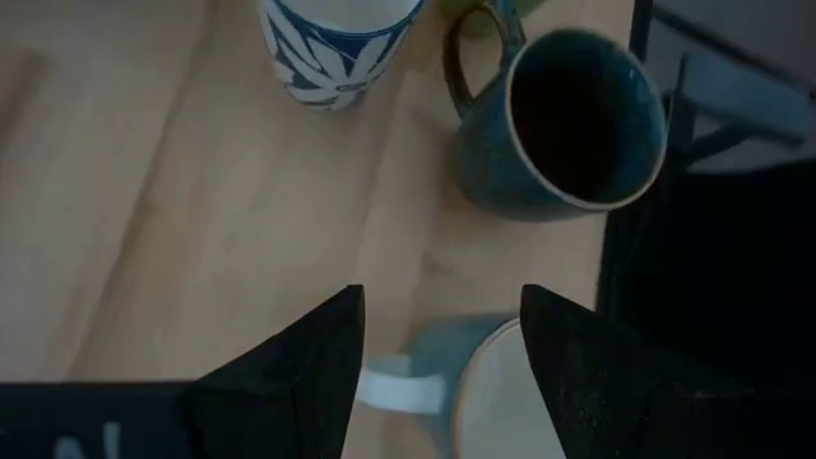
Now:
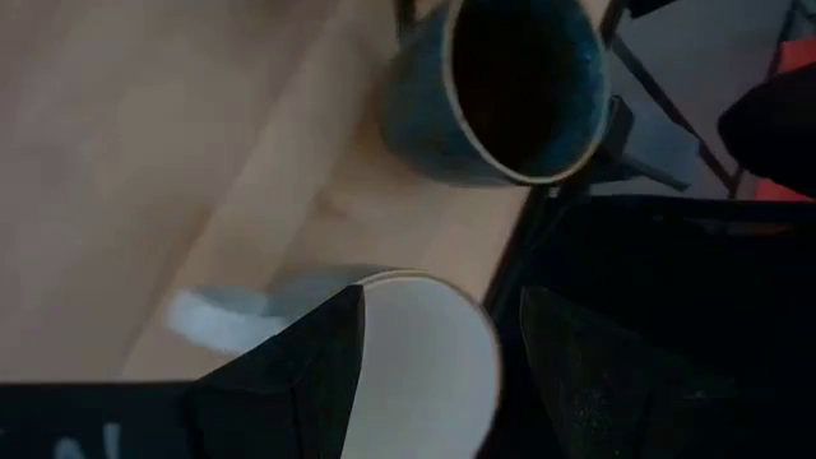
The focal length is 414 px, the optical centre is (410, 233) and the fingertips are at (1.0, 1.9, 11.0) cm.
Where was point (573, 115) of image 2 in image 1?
[633, 135]
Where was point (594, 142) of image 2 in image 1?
[662, 154]
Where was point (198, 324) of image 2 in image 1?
[376, 393]
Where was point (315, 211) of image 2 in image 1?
[424, 272]
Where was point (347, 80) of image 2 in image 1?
[424, 157]
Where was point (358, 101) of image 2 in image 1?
[438, 171]
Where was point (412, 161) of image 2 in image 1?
[497, 209]
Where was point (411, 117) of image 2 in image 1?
[493, 182]
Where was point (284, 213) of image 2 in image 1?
[401, 280]
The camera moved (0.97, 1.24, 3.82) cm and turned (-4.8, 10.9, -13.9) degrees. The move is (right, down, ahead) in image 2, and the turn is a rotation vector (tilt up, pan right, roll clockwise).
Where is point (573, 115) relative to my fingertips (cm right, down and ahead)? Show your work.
Match in image 1: (633, 135)
Lens distortion: small
Without the rotation = (633, 135) rotated by (4.8, -10.9, 13.9) degrees = (563, 152)
Disparity in y = 152 - 115 = 37 px
Pixels from centre = 152 - 233 = -81 px
Depth = (focal length · move down - pixels from centre · move ahead) / disparity = (414 · 1.24 - (-81) · 3.82) / 37 = (513.36 - (-309.42)) / 37 = 822.78 / 37 = 22.2 cm
Right of the camera = (x - centre x) · depth / focal length = (573 - 410) · 22.2 / 414 = 8.7 cm
Down from the camera = (y - centre y) · depth / focal length = (115 - 233) · 22.2 / 414 = -6.3 cm
From the fingertips = (right, down, depth) - fingertips = (8.7, -6.3, 22.2) - (1.0, 1.9, 11.0) = (7.7, -8.2, 11.2) cm
Between the fingers? no
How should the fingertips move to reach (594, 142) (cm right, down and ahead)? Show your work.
Match in image 1: (662, 154)
Lens distortion: small
Without the rotation = (662, 154) rotated by (4.8, -10.9, 13.9) degrees = (581, 176)
Disparity in y = 176 - 142 = 34 px
Pixels from centre = 176 - 233 = -57 px
Depth = (focal length · move down - pixels from centre · move ahead) / disparity = (414 · 1.24 - (-57) · 3.82) / 34 = (513.36 - (-217.74)) / 34 = 731.1 / 34 = 21.5 cm
Right of the camera = (x - centre x) · depth / focal length = (594 - 410) · 21.5 / 414 = 9.6 cm
Down from the camera = (y - centre y) · depth / focal length = (142 - 233) · 21.5 / 414 = -4.7 cm
From the fingertips = (right, down, depth) - fingertips = (9.6, -4.7, 21.5) - (1.0, 1.9, 11.0) = (8.6, -6.6, 10.5) cm
Between the fingers? no
